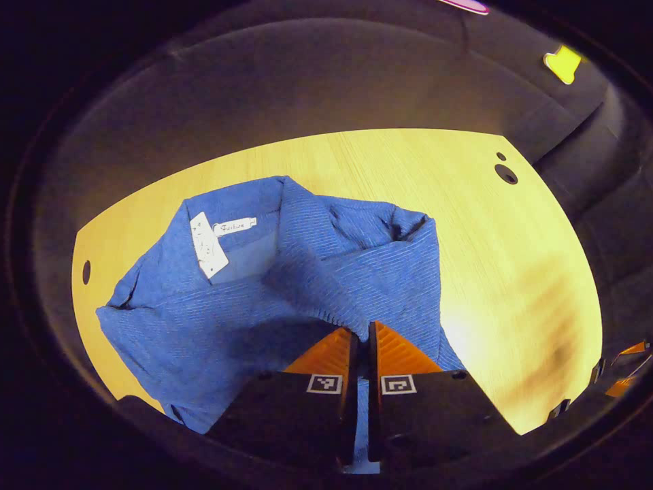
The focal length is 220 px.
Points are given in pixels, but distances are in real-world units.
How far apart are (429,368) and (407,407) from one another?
0.110ft

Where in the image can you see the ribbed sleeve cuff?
(328, 309)

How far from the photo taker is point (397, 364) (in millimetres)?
85

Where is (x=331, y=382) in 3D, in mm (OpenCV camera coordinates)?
(-1, 63, 72)

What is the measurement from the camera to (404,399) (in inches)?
2.19

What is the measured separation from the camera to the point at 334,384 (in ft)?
0.231

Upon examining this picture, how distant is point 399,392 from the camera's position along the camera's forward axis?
0.060 metres

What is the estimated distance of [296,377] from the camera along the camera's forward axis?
0.076 meters

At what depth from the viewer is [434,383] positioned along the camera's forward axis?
0.201 feet

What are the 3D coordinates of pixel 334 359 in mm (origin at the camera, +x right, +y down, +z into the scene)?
(2, 65, 95)

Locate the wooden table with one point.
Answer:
(403,177)

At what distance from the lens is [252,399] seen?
0.059 meters

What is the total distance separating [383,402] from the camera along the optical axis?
5.6 centimetres
